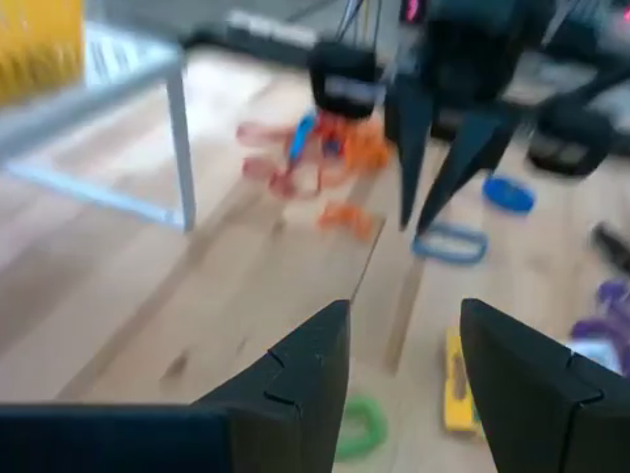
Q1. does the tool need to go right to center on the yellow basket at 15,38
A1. no

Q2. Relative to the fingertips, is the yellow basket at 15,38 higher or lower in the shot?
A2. higher

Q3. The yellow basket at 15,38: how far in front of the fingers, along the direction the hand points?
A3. 85 mm

